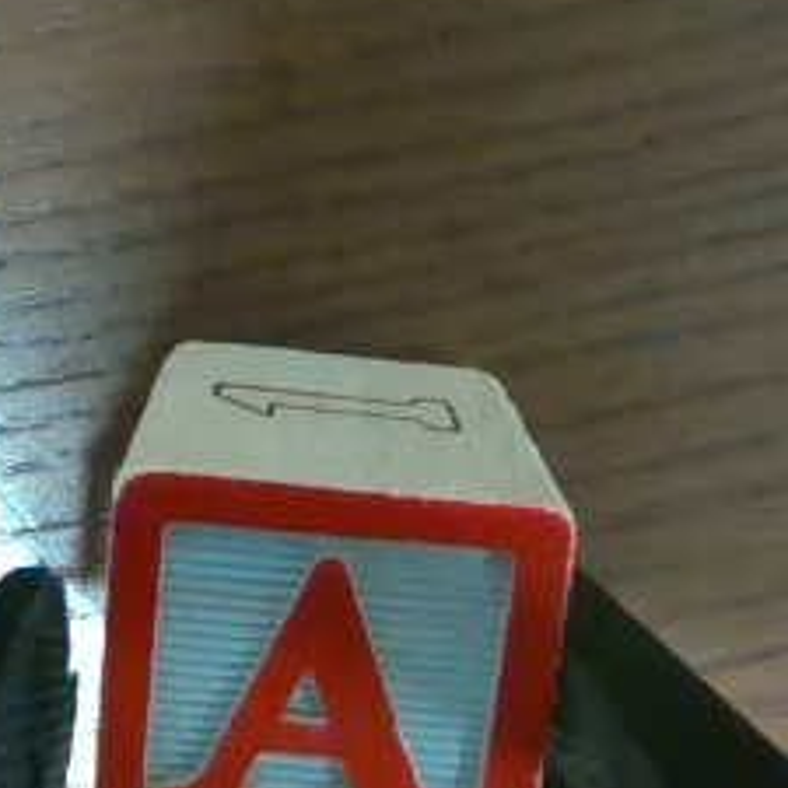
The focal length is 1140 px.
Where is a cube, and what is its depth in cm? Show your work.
Location: (344, 527)
Edges: (111, 601), (558, 633)
Size in pixels = sqrt((558 - 111)**2 + (633 - 601)**2) = 448 px
Physical size ~ 2.9 cm
Distance from the camera = focal length * physical size / size in pixels = 1140 * 2.9 / 448 = 7.4 cm
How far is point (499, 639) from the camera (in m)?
0.075
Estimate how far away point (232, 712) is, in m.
0.075
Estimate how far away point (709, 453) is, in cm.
10.4
